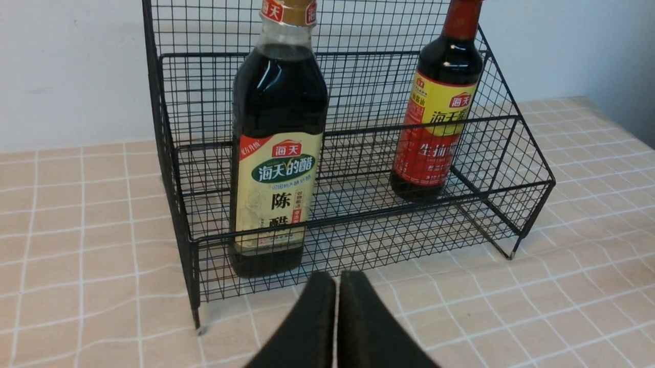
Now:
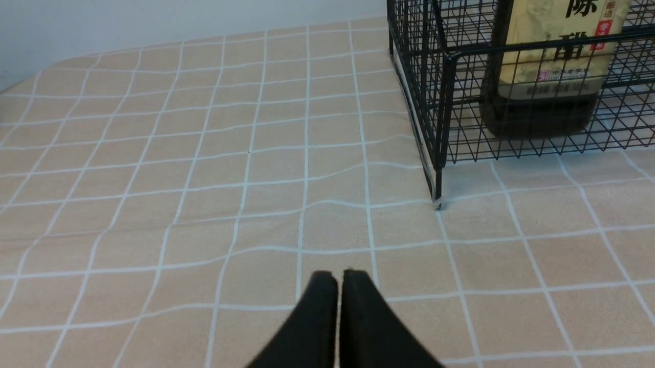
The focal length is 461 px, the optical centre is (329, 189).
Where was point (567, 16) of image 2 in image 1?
[272, 209]
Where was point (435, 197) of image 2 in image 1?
[196, 326]
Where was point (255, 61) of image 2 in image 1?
[24, 184]
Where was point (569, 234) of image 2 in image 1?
hidden
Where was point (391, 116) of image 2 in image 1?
[162, 245]
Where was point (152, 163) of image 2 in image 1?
out of view
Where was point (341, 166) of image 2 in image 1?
[115, 300]
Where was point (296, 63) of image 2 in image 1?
[69, 187]
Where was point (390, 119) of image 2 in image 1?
[161, 248]
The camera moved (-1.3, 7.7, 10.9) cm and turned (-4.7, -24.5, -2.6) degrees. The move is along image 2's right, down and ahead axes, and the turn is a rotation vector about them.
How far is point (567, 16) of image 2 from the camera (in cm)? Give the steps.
Same point in image 1: (272, 209)
Lens distortion: small
Corrected for the turn = (272, 209) rotated by (4.7, 24.5, 2.6) degrees = (474, 173)
Disparity in y = 173 - 16 = 157 px
Pixels from centre = 173 - 189 = -16 px
Depth = (focal length × move down - pixels from centre × move ahead) / disparity = (461 × 7.7 - (-16) × 10.9) / 157 = (3549.7 - (-174.4)) / 157 = 3724.1 / 157 = 23.7 cm
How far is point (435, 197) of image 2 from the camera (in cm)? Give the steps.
Same point in image 1: (196, 326)
Lens distortion: small
Corrected for the turn = (196, 326) rotated by (4.7, 24.5, 2.6) degrees = (393, 280)
Disparity in y = 280 - 197 = 83 px
Pixels from centre = 280 - 189 = 91 px
Depth = (focal length × move down - pixels from centre × move ahead) / disparity = (461 × 7.7 - 91 × 10.9) / 83 = (3549.7 - 991.9) / 83 = 2557.8 / 83 = 30.8 cm
